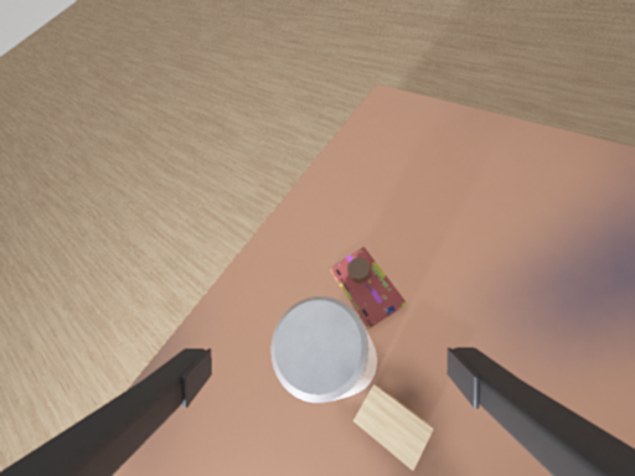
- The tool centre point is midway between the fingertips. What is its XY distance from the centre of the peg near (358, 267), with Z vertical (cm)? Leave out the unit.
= 10
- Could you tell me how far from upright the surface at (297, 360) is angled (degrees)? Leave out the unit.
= 90
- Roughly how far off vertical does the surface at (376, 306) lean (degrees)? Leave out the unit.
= 90
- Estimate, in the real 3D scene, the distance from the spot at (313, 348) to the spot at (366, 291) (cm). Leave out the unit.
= 13
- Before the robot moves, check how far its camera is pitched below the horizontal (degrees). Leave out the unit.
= 60
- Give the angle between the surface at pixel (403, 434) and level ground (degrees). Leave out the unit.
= 0
